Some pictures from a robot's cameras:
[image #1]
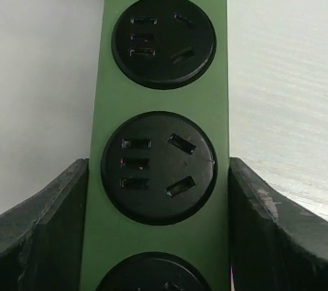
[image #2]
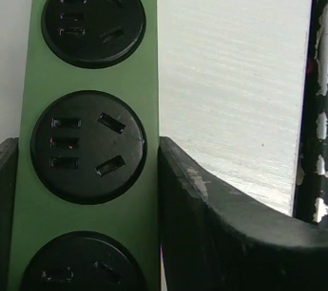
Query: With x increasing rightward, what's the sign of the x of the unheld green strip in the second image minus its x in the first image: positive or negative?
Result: Negative.
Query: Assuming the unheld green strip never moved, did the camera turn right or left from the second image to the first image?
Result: Left.
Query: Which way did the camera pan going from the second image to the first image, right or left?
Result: Left.
